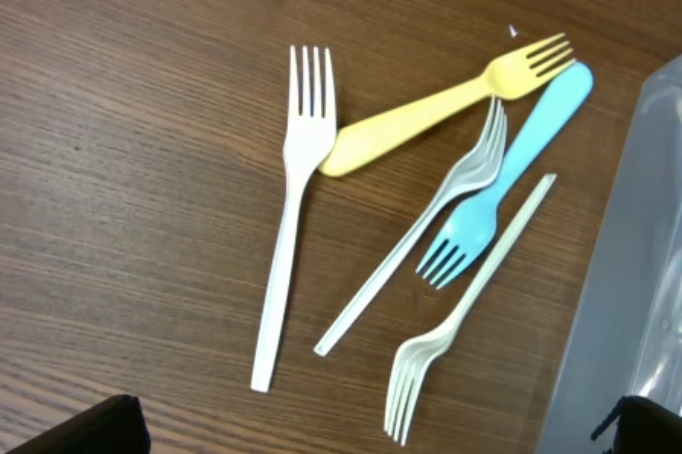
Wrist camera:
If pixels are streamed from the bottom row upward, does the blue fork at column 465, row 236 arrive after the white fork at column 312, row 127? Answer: no
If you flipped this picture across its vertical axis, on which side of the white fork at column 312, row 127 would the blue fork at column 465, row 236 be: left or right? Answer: left
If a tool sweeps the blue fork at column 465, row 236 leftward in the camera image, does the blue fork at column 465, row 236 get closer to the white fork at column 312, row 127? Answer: yes
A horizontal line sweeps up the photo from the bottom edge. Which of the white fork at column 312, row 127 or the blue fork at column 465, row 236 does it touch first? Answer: the blue fork
